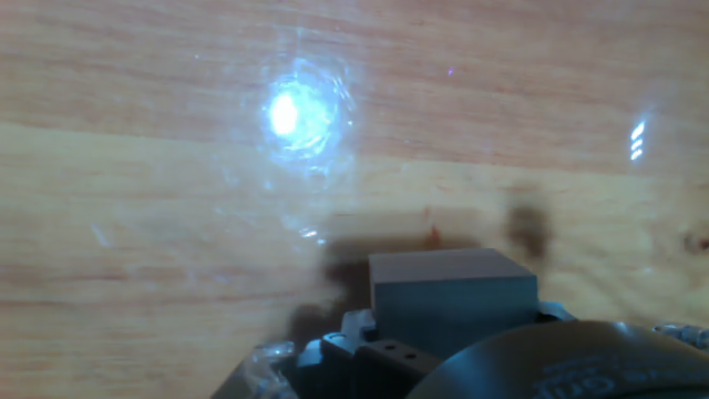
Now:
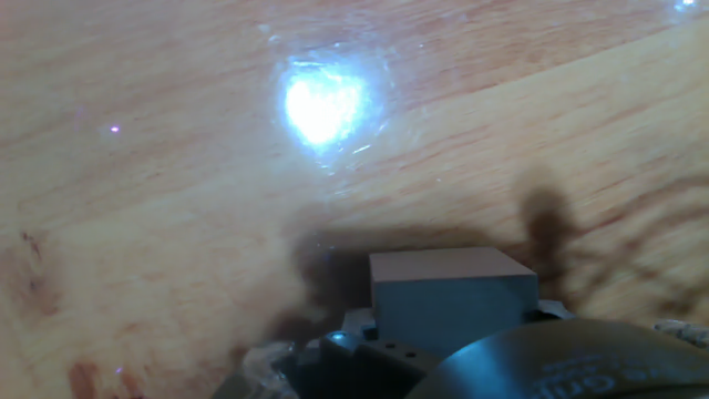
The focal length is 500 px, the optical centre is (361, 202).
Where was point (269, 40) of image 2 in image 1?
out of view
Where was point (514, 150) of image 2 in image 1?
[47, 187]
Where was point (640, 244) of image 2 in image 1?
[128, 306]
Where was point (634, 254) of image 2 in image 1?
[119, 312]
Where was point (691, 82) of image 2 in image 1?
[221, 193]
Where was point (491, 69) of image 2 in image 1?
[52, 114]
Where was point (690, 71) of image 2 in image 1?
[223, 184]
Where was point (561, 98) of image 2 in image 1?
[103, 161]
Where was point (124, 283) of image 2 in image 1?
out of view
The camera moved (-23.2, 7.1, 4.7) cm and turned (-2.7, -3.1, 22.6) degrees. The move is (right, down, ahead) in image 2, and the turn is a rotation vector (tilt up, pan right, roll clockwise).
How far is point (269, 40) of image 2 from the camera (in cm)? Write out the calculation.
In image 1: out of view, so can't triangulate
Depth ≈ 24.0 cm
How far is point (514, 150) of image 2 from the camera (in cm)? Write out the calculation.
In image 1: (47, 187)
Lens distortion: small
Without the rotation = (47, 187) rotated by (2.7, 3.1, -22.6) degrees = (97, 277)
Shift in x = 97 − 514 = -417 px
Pixels from centre = 97 − 361 = -264 px
Depth = (focal length × move right − pixels from centre × move ahead) ÷ shift = (500 × (-23.2) − (-264) × 4.7) ÷ (-417) = (-11600 − (-1240.8)) ÷ (-417) = -10359.2 ÷ (-417) = 24.8 cm
